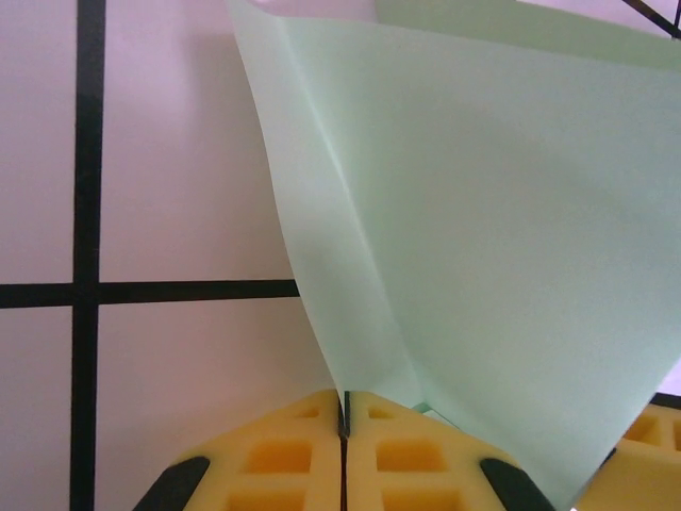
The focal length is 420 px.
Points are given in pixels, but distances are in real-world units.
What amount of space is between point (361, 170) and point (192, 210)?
38mm

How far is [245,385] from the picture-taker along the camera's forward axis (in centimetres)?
9.2

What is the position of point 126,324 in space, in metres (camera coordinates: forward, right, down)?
(0.077, -0.039, 0.012)

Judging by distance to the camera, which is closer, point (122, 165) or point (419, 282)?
point (122, 165)

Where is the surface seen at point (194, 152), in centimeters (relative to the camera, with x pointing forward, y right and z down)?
(7.9, -2.7, -2.0)

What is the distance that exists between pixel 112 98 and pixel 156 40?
13mm

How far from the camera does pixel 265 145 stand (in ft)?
0.281

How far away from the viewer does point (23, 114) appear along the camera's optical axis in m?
0.064

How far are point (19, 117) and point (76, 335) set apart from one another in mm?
37

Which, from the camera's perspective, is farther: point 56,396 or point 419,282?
point 419,282

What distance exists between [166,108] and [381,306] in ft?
0.212

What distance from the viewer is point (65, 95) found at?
0.067m

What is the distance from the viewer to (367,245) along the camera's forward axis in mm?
102

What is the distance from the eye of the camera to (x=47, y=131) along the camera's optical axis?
0.217 feet

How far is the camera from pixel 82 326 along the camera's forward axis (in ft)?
0.241

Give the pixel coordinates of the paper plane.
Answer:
[479,235]

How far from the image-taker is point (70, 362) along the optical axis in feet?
0.241
